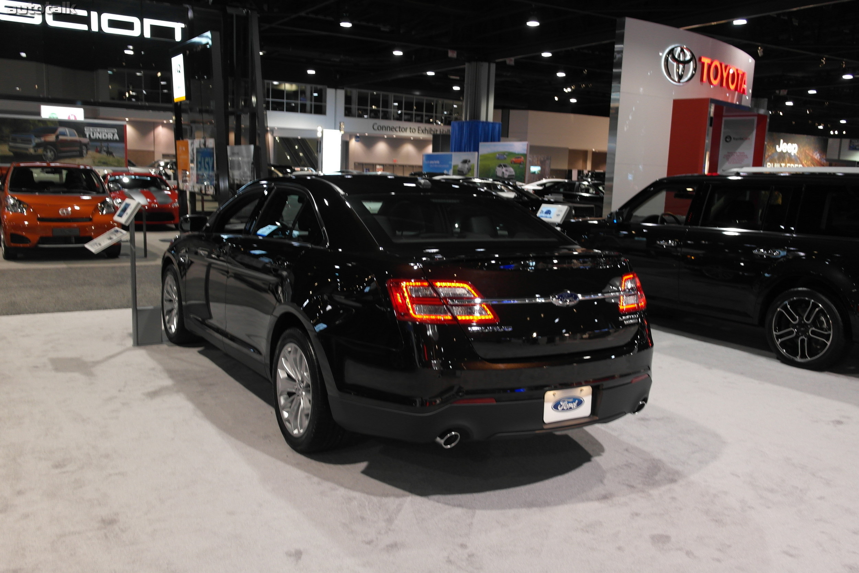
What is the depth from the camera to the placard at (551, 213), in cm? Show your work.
Edge pixels: (536, 213), (567, 213)
Real span parallel to the image plane ≈ 36.5 cm
Span in the image = 567 - 536 = 31 px
Focal length ≈ 720 px
Distance = focal length * real span / span in the image = 720 * 36.5 / 31 = 847.7 cm
